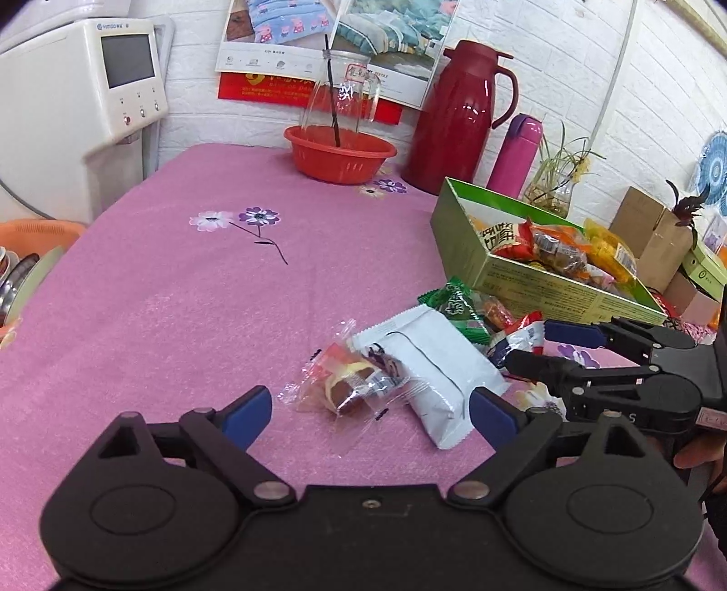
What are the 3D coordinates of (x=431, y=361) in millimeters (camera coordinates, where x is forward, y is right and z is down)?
(207, 37, 31)

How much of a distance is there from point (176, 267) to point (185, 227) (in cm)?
7.5

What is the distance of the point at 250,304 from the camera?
25.2cm

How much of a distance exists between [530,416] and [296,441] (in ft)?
0.432

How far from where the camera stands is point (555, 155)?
647 millimetres

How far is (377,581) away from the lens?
0.038m

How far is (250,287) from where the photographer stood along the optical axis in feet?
0.872

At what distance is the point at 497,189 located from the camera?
553mm

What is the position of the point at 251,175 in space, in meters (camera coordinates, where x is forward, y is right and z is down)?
(0.455, -0.181, -0.203)

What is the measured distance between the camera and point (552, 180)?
575mm

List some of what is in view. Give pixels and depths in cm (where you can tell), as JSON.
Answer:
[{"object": "pink tablecloth", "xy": [182, 291], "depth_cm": 24.3}, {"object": "clear-wrapped sweet", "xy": [350, 384]}, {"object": "white packet", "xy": [425, 371], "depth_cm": 20.0}]

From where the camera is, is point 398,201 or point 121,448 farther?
point 398,201

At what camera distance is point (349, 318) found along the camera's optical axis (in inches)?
10.57

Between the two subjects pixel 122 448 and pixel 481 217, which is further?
pixel 481 217

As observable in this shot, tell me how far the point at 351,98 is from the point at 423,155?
16.7cm

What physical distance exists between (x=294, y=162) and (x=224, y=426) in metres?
0.489

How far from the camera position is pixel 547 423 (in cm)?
8.3

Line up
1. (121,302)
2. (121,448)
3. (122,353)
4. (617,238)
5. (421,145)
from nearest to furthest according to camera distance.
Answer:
(121,448)
(122,353)
(121,302)
(617,238)
(421,145)
